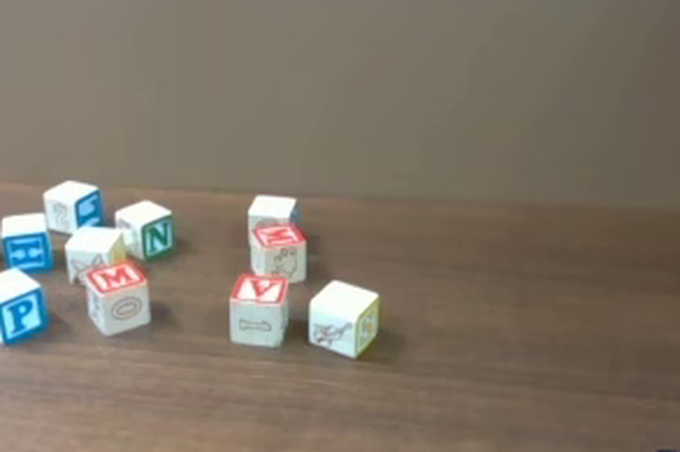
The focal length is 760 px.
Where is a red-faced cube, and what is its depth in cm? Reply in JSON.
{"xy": [114, 283], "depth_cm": 44.6}
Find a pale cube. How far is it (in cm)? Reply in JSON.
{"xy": [261, 293], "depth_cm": 43.7}
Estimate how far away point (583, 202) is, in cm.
61.3
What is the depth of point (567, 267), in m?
0.521
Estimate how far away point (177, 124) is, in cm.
62.4
